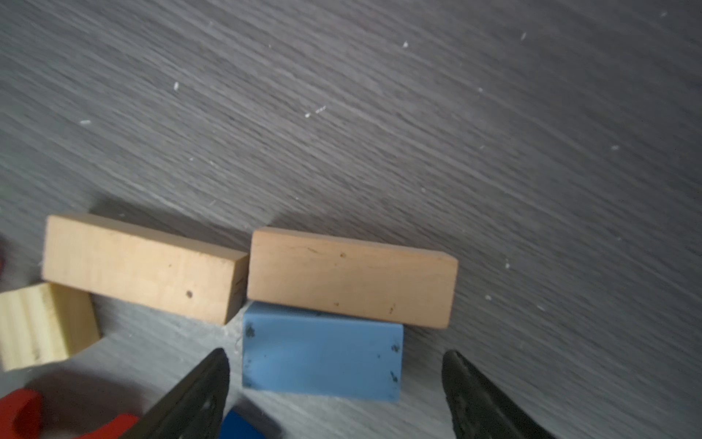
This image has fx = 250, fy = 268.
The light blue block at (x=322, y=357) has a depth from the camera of 9 cm.
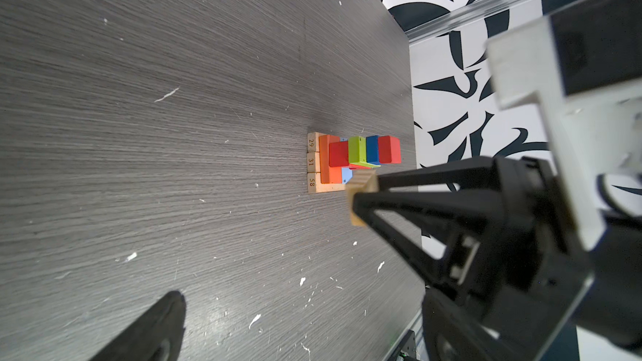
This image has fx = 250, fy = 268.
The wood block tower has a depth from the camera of 29 cm.
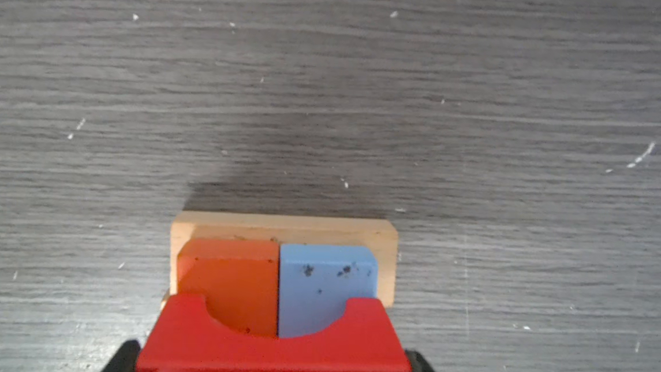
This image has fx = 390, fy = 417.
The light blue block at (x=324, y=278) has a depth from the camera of 11 cm.
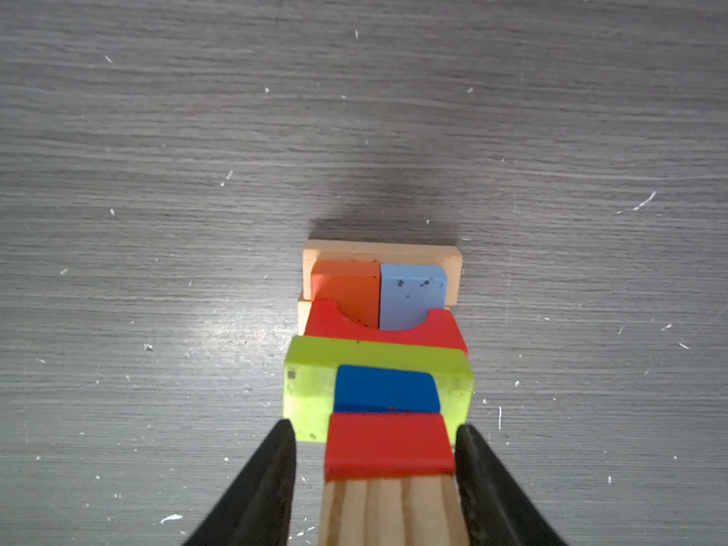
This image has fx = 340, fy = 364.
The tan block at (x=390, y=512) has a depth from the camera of 7 cm.
